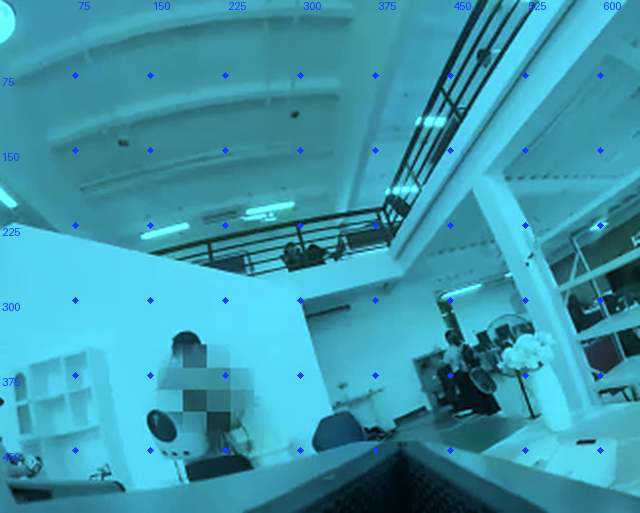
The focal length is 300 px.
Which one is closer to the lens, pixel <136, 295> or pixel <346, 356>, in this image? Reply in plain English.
Of pixel <136, 295> and pixel <346, 356>, the lower depth value goes to pixel <136, 295>.
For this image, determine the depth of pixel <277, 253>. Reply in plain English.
The distance from the camera to pixel <277, 253> comes out to 18.4 feet.
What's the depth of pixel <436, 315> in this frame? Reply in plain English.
The camera is separated from pixel <436, 315> by 18.2 feet.
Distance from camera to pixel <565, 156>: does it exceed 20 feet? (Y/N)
N.
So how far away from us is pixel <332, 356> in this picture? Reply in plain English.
From where the picture was taken, pixel <332, 356> is about 17.1 feet away.
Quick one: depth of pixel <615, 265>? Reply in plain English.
The estimated depth of pixel <615, 265> from the camera is 4.3 feet.
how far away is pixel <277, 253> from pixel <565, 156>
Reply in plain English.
A straight line from pixel <565, 156> to pixel <277, 253> would be 15.6 feet long.
